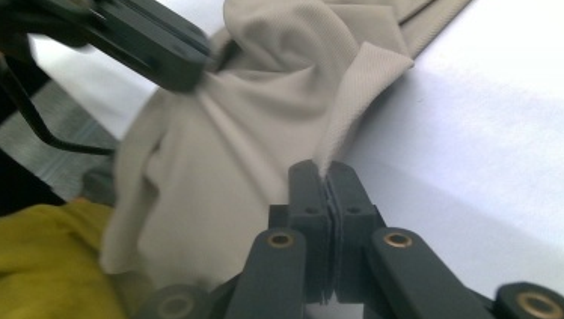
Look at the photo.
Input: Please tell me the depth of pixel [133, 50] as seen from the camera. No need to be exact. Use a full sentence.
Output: Seen from the camera, pixel [133, 50] lies at a depth of 6 in.
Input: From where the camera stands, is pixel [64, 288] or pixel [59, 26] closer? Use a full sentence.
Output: Comparing how far pixel [64, 288] and pixel [59, 26] are from the camera, the nearer is pixel [59, 26].
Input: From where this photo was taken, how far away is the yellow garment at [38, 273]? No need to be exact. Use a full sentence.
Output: By my estimate, the yellow garment at [38, 273] is 10 in from the camera.
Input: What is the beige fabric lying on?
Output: The beige fabric is lying on a white surface.
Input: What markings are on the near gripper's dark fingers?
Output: The dark fingers have round, brass-coloured rings around their screw holes.
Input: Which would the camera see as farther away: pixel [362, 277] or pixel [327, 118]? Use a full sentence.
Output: Depth comparison of pixel [362, 277] and pixel [327, 118]: the farther is pixel [327, 118].
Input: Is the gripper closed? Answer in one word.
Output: Yes
